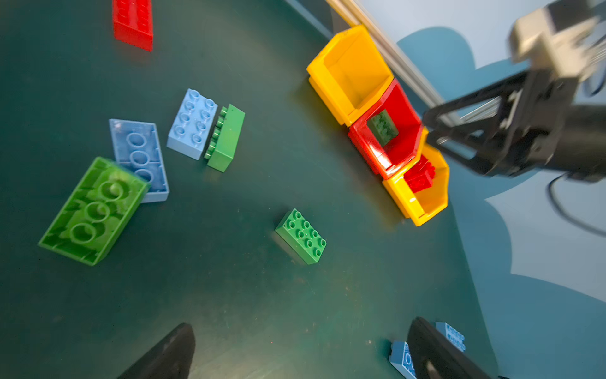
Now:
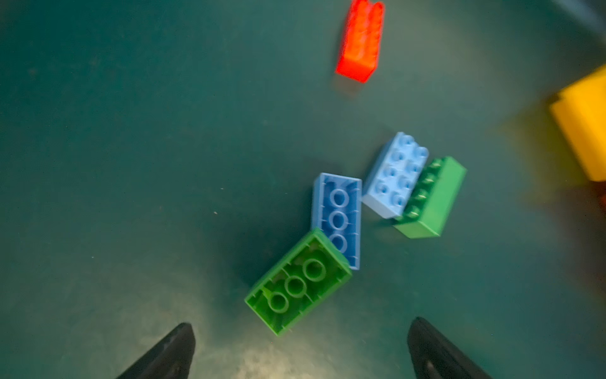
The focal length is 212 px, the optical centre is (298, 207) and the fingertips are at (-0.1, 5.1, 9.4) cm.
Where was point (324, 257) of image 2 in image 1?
[118, 178]
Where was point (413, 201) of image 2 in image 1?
[210, 139]
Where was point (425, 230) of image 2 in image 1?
[223, 157]
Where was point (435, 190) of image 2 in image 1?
[224, 128]
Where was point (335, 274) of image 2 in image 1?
[135, 191]
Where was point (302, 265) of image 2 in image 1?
[98, 188]
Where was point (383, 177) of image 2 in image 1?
[180, 123]
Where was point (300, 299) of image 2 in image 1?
[107, 223]
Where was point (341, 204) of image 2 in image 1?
[139, 144]
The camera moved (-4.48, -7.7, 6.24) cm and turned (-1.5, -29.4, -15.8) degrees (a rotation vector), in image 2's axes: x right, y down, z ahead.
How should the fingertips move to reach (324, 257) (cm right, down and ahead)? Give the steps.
In image 1: (118, 178)
Lens distortion: small
With the camera's turn undone = (118, 178) rotated by (1.5, 29.4, 15.8) degrees = (267, 154)
Disparity in y = 154 - 257 = -103 px
Pixels from centre = 154 - 207 = -53 px
Depth = (focal length * move down - pixels from centre * move ahead) / disparity = (212 * (-7.7) - (-53) * 6.24) / (-103) = (-1632.4 - (-330.72)) / (-103) = -1301.68 / (-103) = 12.6 cm
Right of the camera ~ 1.5 cm
Down from the camera ~ 2.7 cm
Offset = (right, down, depth) - fingertips = (1.5, 2.7, 12.6) - (-0.1, 5.1, 9.4) = (1.6, -2.4, 3.2) cm
If I closed now, would that point be between the fingertips? no
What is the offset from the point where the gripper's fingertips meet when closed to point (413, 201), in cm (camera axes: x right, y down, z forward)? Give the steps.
In image 1: (210, 139)
Lens distortion: small
With the camera's turn undone = (210, 139) rotated by (1.5, 29.4, 15.8) degrees = (343, 131)
Disparity in x = 343 - 413 = -70 px
Pixels from centre = 343 - 298 = 45 px
Depth = (focal length * move right - pixels from centre * move ahead) / disparity = (212 * (-4.48) - 45 * 6.24) / (-70) = (-949.76 - 280.8) / (-70) = -1230.56 / (-70) = 17.6 cm
Right of the camera = (x - centre x) * depth / focal length = (413 - 298) * 17.6 / 212 = 9.5 cm
Down from the camera = (y - centre y) * depth / focal length = (201 - 207) * 17.6 / 212 = -0.5 cm
Offset = (right, down, depth) - fingertips = (9.5, -0.5, 17.6) - (-0.1, 5.1, 9.4) = (9.6, -5.6, 8.2) cm
If I closed now, would that point be between the fingertips? no
